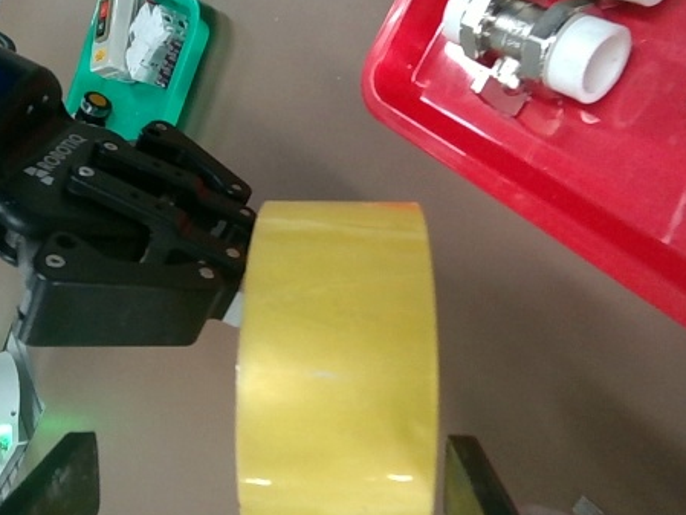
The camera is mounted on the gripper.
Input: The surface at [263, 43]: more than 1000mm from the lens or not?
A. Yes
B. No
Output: B
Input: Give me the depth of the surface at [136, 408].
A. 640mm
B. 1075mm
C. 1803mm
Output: A
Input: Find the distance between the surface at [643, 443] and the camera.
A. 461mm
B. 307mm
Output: B
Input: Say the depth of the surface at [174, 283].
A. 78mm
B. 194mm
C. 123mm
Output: B
